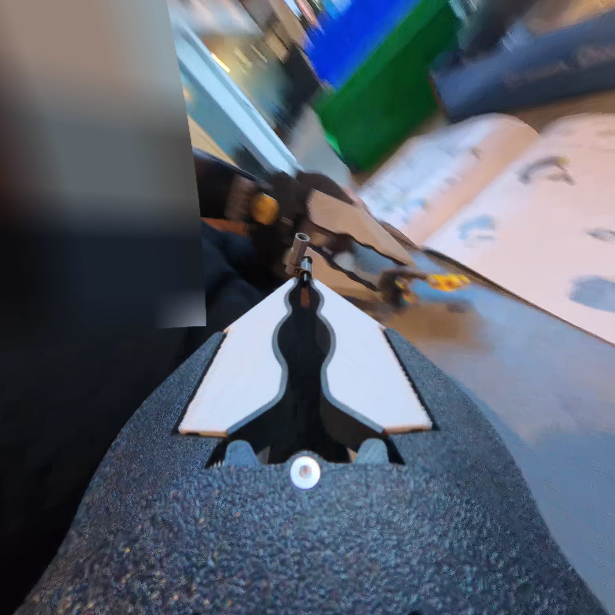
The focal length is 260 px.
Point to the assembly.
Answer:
(399, 279)

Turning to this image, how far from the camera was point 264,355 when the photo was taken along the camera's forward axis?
3.35 inches

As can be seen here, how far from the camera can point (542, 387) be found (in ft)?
0.411

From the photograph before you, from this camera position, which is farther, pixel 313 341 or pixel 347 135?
pixel 347 135

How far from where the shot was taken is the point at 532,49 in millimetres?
206

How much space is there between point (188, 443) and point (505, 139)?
0.305 metres

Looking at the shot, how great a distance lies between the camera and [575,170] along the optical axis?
0.541ft

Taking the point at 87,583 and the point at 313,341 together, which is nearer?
the point at 87,583

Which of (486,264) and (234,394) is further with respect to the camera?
(486,264)

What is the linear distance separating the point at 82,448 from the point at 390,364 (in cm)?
21.1

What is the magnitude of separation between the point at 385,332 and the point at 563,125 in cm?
23.0

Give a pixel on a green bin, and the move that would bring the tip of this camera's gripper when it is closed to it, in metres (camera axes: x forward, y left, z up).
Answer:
(382, 100), offset (0.201, -0.104, 0.270)

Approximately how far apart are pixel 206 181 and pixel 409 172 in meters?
0.243

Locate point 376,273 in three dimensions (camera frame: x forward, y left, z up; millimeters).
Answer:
(262, -70, 35)

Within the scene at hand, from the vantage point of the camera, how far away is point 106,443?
0.583 feet

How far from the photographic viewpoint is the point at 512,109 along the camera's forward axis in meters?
0.255

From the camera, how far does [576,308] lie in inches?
5.25

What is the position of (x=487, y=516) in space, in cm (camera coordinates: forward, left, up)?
(4.6, -3.2, -3.7)

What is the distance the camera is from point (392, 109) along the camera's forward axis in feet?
1.189
